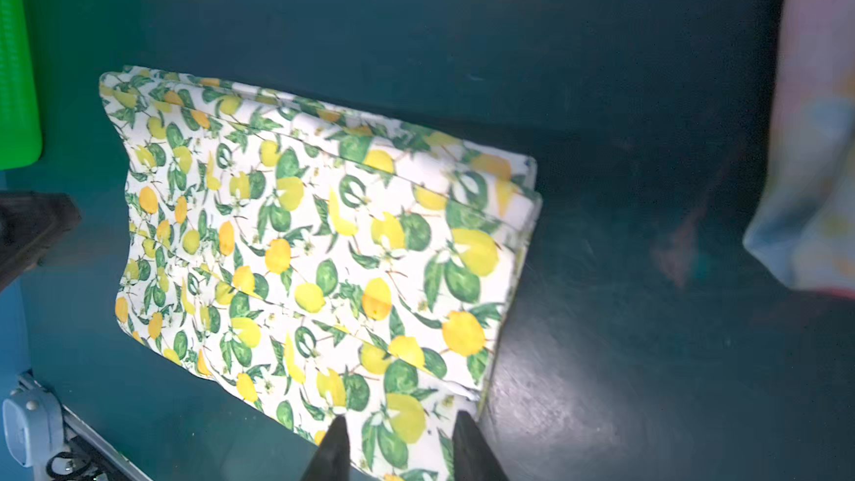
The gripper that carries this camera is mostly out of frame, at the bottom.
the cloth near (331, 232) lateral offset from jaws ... Left 4.0 cm
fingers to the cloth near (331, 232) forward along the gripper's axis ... 11.8 cm
